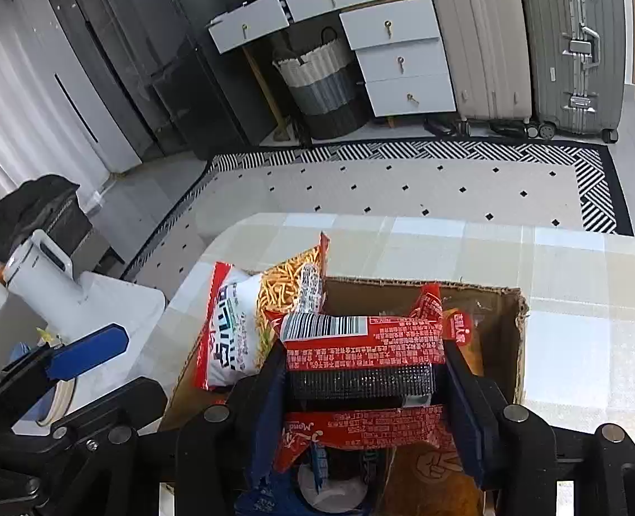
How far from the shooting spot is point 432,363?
10.1cm

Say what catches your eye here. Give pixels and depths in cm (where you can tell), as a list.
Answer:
- blue packet (294,503): 11.6 cm
- orange clear-wrapped packet (427,492)
- red snack packet (366,341): 10.9 cm

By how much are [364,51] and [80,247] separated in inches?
64.71

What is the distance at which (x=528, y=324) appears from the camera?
248 mm

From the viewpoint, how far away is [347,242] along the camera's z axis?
1.316ft

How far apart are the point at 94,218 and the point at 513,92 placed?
10.824ft

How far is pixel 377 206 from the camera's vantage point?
3.995 feet

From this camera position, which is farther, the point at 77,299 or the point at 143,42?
the point at 143,42

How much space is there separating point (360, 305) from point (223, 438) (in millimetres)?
154

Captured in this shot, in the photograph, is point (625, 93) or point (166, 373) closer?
point (166, 373)

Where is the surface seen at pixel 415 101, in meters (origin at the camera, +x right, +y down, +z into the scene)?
(0.402, -0.675, 1.321)

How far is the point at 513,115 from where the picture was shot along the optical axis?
3.672ft

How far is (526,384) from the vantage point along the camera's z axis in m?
0.217

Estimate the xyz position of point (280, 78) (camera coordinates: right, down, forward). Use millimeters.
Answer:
(-232, -981, 1697)

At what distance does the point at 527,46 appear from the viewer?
2.873ft

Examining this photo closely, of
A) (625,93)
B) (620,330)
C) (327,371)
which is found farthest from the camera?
(625,93)

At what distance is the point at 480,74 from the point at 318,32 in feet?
2.555

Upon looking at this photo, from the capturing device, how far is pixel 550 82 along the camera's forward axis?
920 millimetres
